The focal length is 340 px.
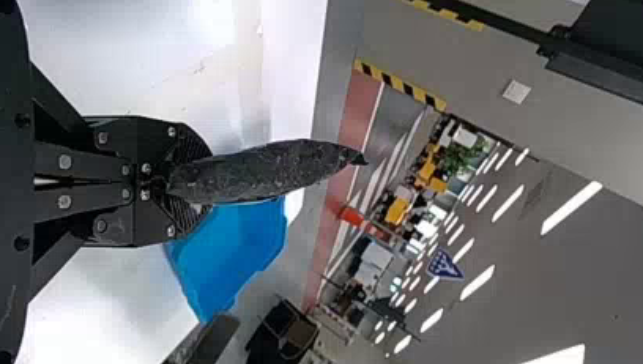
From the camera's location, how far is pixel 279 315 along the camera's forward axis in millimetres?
4421

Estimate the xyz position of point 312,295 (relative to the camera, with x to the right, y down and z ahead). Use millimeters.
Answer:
(-174, 2245, 6736)

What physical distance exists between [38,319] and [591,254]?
14.006 feet

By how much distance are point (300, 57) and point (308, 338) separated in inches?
163.45

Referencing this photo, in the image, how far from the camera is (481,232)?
6.816 m

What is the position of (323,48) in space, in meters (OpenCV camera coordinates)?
(0.014, -0.870, 2.207)

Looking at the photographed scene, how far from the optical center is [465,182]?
9.854 metres

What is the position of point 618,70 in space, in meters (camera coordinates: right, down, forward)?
(1.063, -0.401, 1.214)

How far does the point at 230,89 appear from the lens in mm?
455

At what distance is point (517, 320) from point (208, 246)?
4.330 m

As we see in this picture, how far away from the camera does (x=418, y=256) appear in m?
8.978

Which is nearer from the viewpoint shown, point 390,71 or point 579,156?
point 579,156

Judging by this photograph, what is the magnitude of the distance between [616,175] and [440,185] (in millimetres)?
7549

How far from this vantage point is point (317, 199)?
3.824 meters

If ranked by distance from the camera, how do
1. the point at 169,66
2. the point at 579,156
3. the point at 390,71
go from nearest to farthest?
the point at 169,66 → the point at 579,156 → the point at 390,71

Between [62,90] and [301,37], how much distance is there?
34.5 centimetres

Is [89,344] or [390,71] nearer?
[89,344]

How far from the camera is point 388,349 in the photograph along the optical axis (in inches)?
289.62

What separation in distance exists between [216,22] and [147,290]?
41.0 centimetres

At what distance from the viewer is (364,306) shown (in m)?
7.954

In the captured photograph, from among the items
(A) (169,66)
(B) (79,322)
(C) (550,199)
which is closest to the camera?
(A) (169,66)

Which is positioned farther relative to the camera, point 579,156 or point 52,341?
point 579,156

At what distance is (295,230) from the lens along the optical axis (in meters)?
3.769
